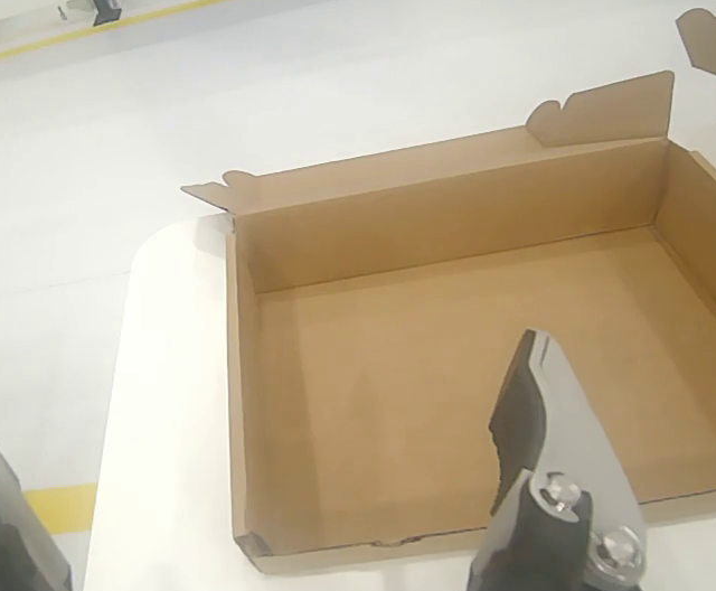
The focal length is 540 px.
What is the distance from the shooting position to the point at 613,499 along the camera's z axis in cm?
9.2

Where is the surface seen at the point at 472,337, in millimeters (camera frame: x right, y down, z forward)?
(76, 29, 381)

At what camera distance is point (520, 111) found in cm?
180.1

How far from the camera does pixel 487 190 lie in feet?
1.322

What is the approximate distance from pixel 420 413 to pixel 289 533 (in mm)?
109

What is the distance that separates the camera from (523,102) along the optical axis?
1.836m

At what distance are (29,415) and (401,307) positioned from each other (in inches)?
47.33

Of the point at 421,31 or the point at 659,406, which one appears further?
the point at 421,31

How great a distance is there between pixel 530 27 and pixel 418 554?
7.439 ft

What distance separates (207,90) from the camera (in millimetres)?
2095

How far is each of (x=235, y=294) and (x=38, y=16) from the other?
10.754 feet

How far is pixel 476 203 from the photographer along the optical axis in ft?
1.336

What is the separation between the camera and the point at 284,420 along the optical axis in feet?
1.133

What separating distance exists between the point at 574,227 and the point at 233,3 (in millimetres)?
2710

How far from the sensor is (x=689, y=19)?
1.873ft

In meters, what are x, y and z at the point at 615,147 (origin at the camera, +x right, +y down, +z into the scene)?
(0.174, -0.101, 0.398)

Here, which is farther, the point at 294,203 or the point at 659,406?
the point at 294,203

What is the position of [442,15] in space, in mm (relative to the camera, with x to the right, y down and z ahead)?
(341, -1144, 2285)

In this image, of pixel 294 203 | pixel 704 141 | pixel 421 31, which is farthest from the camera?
pixel 421 31

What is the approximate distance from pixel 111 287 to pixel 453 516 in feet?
4.565

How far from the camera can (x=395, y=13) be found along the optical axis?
233.9 cm

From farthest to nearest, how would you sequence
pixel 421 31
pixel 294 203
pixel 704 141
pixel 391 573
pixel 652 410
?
pixel 421 31 > pixel 704 141 > pixel 294 203 > pixel 652 410 > pixel 391 573

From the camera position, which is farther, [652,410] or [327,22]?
[327,22]
